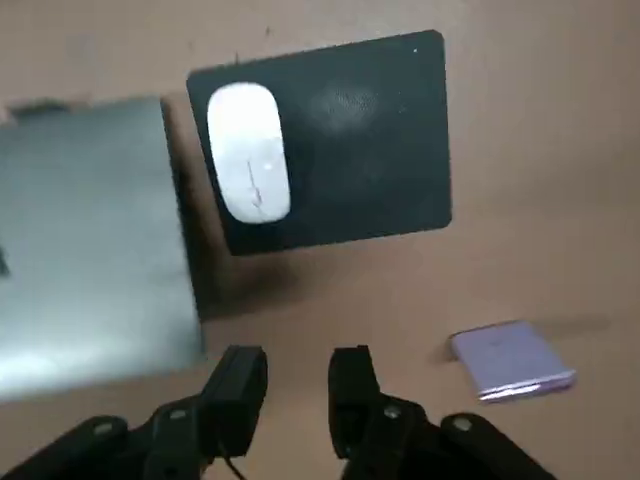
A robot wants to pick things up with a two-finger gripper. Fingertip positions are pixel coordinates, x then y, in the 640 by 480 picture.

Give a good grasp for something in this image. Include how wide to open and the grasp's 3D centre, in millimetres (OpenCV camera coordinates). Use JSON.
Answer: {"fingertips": [[461, 380], [562, 352]], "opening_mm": 86, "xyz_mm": [158, 103, 323]}

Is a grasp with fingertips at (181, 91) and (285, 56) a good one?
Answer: No

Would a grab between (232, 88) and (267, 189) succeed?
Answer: No

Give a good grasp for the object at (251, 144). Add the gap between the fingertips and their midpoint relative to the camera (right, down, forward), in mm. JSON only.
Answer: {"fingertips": [[207, 160], [299, 150]], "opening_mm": 78, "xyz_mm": [-59, -75, 327]}

